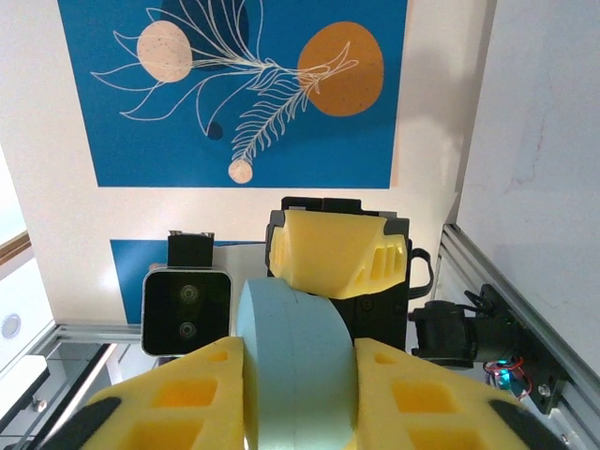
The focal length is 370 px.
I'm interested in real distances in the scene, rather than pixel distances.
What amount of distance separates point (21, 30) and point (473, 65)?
2.729 feet

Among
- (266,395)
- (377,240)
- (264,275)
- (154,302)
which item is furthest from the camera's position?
(264,275)

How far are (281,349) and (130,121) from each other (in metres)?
0.760

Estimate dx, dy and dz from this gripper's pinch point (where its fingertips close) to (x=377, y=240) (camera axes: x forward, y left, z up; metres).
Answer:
(0.026, -0.025, 0.029)

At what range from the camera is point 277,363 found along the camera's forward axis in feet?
0.250

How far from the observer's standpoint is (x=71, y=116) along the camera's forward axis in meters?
0.725

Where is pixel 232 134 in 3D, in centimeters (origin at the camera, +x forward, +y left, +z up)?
(72.8, 12.9, 17.7)

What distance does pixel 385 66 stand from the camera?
0.672 m

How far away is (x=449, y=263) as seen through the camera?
75.4 centimetres

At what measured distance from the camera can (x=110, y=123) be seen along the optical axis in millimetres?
727

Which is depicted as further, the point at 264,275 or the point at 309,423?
the point at 264,275

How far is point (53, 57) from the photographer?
2.240 feet

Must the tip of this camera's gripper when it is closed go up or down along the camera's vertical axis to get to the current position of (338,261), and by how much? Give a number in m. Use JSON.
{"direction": "up", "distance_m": 0.023}

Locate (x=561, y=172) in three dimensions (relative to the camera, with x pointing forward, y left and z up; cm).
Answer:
(42.7, -31.0, 6.1)

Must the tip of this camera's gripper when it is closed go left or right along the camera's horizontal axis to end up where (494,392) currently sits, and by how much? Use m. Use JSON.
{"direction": "right", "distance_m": 0.033}

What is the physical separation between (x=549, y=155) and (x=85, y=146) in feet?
2.647

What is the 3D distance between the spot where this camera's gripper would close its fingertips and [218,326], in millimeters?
96

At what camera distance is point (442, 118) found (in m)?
0.706

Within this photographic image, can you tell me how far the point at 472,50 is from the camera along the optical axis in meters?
0.659

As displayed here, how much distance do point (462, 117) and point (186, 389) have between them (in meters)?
0.758

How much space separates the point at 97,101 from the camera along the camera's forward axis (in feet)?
2.335

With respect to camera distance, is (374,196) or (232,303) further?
(374,196)

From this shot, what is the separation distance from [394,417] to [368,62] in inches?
27.65

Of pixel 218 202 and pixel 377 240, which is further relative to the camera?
pixel 218 202

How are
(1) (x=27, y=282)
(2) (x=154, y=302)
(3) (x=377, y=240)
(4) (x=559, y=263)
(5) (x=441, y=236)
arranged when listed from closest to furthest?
(3) (x=377, y=240) → (2) (x=154, y=302) → (4) (x=559, y=263) → (5) (x=441, y=236) → (1) (x=27, y=282)

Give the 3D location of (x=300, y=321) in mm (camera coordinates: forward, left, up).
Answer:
(84, -1, -22)

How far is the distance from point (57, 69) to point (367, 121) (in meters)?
0.598
